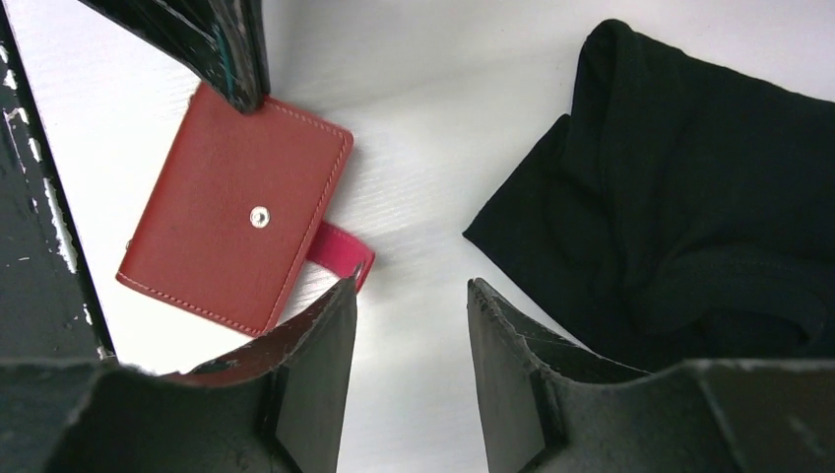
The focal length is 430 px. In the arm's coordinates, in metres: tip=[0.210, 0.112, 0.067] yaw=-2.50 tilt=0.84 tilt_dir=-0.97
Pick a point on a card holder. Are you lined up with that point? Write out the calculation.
Card holder: at (230, 229)
Going straight down, the gripper lands at: (407, 266)
Offset right in the picture ≈ -0.079 m
Offset up in the picture ≈ 0.019 m
Picture right, in the arm's axes = (cos(yaw), sin(yaw)) = (cos(-2.50), sin(-2.50)) = (-0.801, -0.598)
Picture up, in the arm's axes = (-sin(yaw), cos(yaw)) = (0.598, -0.801)
Move = offset right × picture right + offset up × picture up = -0.079 × (-0.801, -0.598) + 0.019 × (0.598, -0.801) = (0.075, 0.032) m
Goal = tip + move = (0.210, 0.112) + (0.075, 0.032) = (0.285, 0.144) m
Length of the move = √(0.075² + 0.032²) = 0.082 m
Lined up (within 0.02 m)? 0.082 ≥ 0.02, so no
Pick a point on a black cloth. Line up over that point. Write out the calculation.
Black cloth: at (656, 222)
Going straight down, the gripper lands at: (407, 266)
Offset right in the picture ≈ 0.109 m
Offset up in the picture ≈ 0.022 m
Picture right, in the arm's axes = (cos(yaw), sin(yaw)) = (cos(-2.50), sin(-2.50)) = (-0.801, -0.598)
Picture up, in the arm's axes = (-sin(yaw), cos(yaw)) = (0.598, -0.801)
Move = offset right × picture right + offset up × picture up = 0.109 × (-0.801, -0.598) + 0.022 × (0.598, -0.801) = (-0.074, -0.083) m
Goal = tip + move = (0.210, 0.112) + (-0.074, -0.083) = (0.136, 0.029) m
Length of the move = √((-0.074)² + (-0.083)²) = 0.111 m
Already lined up (within 0.02 m)? 0.111 ≥ 0.02, so no
